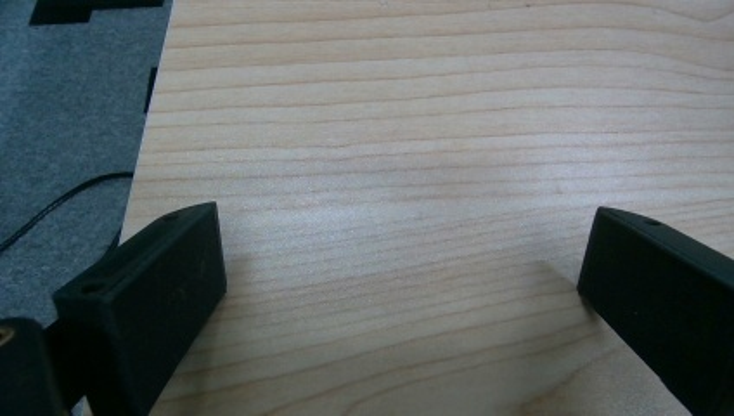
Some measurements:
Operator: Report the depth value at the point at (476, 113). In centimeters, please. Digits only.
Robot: 12.9
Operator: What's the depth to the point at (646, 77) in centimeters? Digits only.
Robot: 13.5
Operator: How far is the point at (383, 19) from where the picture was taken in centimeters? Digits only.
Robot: 14.7
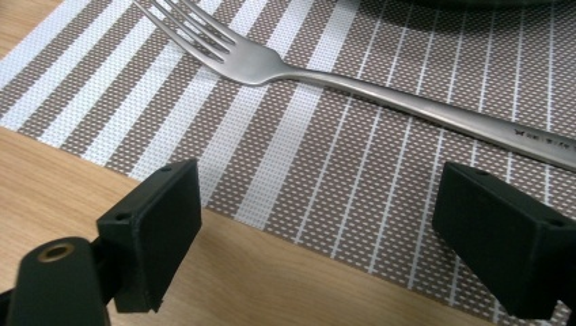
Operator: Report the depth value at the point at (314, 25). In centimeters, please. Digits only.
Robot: 14.4
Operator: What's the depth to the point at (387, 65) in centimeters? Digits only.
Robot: 13.1
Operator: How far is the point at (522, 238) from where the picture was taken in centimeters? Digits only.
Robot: 6.1
